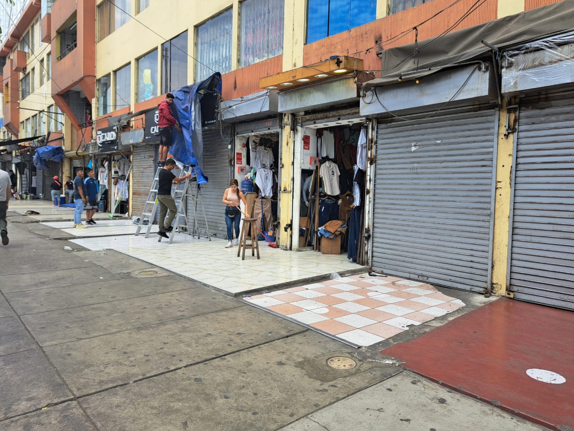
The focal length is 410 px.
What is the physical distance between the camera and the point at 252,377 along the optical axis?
3461 mm

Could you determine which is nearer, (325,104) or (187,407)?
(187,407)

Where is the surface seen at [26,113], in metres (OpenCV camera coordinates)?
(-21.32, -8.31, 33.31)

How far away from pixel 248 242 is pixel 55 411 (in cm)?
822

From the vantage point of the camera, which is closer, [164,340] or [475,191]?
[164,340]

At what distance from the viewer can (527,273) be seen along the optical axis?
229 inches

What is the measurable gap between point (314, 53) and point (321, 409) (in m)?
7.86

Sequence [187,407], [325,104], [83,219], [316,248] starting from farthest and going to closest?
[83,219], [316,248], [325,104], [187,407]

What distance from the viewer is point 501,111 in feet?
19.8

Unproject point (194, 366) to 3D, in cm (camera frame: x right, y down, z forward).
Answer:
(-82, 135, 363)

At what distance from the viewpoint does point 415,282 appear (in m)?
7.10

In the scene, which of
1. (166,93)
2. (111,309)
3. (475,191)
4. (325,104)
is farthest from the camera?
(166,93)

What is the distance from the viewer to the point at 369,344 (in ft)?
14.0

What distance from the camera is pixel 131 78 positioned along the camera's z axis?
54.0ft

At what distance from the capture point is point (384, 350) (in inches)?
163

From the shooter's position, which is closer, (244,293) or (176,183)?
(244,293)

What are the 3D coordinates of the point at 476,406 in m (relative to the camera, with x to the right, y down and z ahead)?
(1.45, 1.45, 3.10)

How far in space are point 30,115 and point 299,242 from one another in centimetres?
3165

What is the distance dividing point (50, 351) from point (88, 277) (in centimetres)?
316

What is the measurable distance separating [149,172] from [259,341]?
12.8m

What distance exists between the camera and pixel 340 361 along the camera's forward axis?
3.85 m

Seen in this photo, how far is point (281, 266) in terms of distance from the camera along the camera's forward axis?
7.90 m

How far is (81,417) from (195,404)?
0.77 meters
